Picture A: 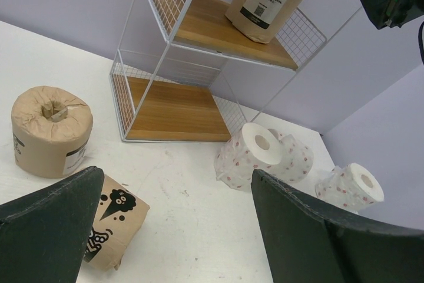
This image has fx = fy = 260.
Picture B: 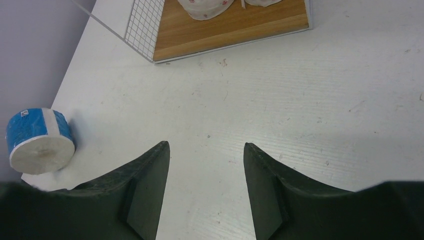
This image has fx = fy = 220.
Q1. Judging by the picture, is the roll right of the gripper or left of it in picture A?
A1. Left.

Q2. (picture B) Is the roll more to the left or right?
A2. Left.

